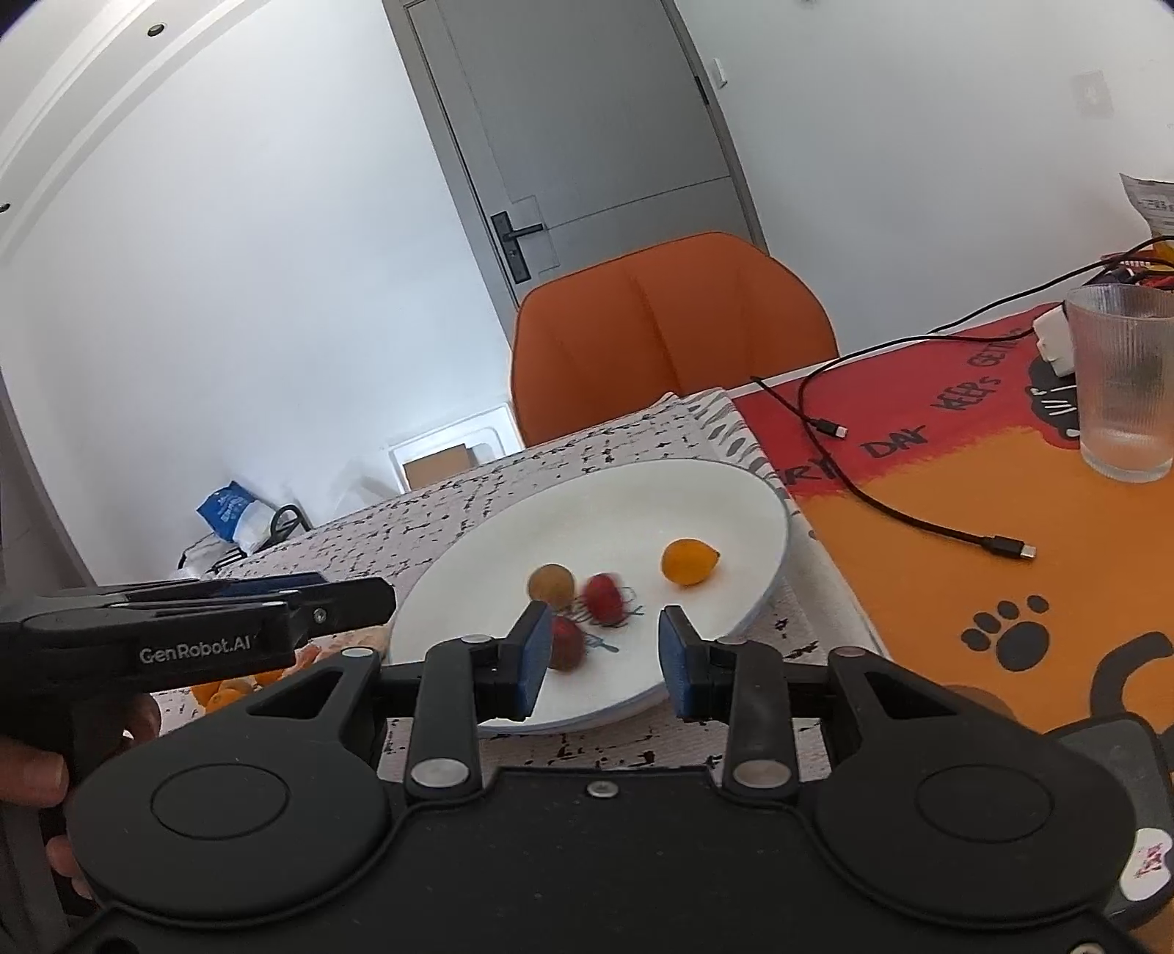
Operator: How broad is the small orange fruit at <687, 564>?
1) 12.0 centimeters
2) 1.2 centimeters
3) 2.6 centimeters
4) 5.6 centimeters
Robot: 3)
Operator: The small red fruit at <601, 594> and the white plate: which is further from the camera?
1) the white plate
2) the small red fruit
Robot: 1)
